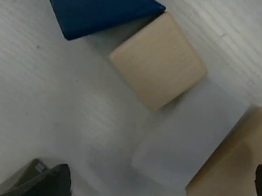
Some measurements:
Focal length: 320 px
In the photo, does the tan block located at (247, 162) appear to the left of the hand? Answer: No.
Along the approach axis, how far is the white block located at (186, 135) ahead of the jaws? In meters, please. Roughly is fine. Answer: 0.01 m.
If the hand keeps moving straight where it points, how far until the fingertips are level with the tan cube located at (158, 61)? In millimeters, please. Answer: 19 mm.
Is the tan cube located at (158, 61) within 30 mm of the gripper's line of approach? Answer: No.
